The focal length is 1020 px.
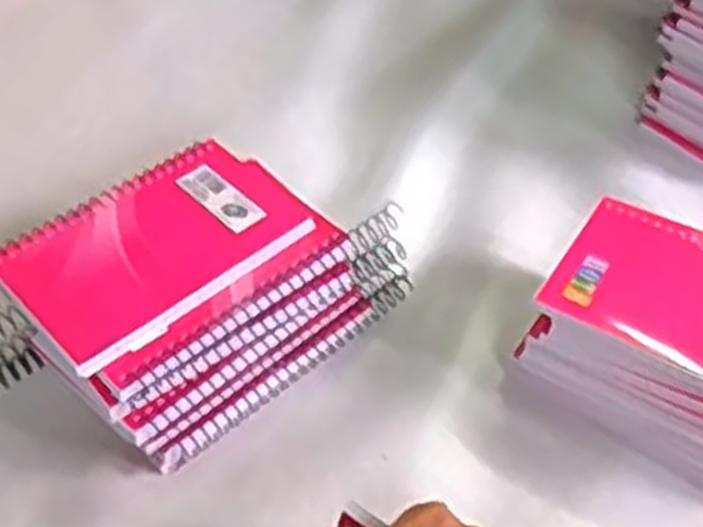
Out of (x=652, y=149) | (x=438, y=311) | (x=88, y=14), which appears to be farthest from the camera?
(x=88, y=14)

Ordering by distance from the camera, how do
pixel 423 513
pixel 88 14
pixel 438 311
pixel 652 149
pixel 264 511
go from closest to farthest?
pixel 423 513 < pixel 264 511 < pixel 438 311 < pixel 652 149 < pixel 88 14

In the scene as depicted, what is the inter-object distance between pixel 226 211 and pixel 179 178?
35 millimetres

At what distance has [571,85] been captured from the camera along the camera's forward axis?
2.224 feet

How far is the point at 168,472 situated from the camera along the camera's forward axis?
47.9cm

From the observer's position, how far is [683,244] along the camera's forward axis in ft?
1.586

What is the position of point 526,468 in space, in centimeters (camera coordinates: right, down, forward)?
(8.2, 9.7, 48.2)

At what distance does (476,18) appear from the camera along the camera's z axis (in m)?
0.728

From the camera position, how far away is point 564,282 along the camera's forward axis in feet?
1.544

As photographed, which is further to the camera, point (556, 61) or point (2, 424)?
point (556, 61)

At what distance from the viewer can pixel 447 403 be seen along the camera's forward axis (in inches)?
19.94

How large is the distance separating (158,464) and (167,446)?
0.055ft

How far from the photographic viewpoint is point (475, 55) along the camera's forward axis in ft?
2.284

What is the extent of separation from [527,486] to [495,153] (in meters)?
0.233

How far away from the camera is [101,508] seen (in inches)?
18.27

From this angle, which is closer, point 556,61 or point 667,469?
point 667,469

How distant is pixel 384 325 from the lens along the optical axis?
533mm

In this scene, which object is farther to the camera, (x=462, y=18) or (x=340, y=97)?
(x=462, y=18)

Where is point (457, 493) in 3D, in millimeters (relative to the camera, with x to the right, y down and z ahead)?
(49, 106, 473)

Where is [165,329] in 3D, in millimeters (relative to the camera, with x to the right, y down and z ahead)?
(-82, 29, 455)

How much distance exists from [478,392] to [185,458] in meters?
0.148

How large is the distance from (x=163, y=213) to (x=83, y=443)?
11.6cm

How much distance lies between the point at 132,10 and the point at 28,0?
7.8 centimetres
